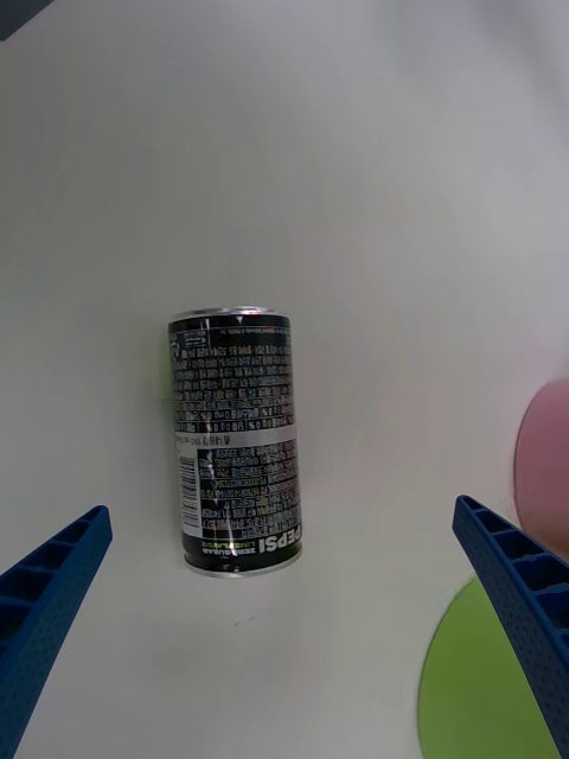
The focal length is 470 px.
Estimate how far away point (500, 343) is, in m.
0.35
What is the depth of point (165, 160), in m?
0.22
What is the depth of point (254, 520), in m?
0.18
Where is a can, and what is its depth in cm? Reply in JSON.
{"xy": [231, 388], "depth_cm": 18.3}
